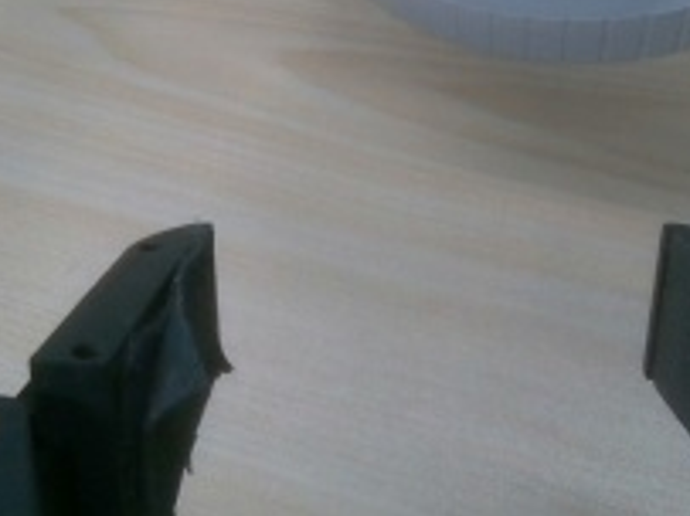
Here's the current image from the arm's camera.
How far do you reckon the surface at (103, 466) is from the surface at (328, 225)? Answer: 0.123 meters
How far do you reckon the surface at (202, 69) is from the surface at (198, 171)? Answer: 0.039 meters
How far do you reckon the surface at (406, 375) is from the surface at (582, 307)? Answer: 0.043 meters
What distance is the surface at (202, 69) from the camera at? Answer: 0.225 meters
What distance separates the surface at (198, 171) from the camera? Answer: 0.205 meters
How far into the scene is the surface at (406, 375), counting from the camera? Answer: 0.165 meters
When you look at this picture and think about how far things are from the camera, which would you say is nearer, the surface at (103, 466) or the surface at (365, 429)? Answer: the surface at (103, 466)
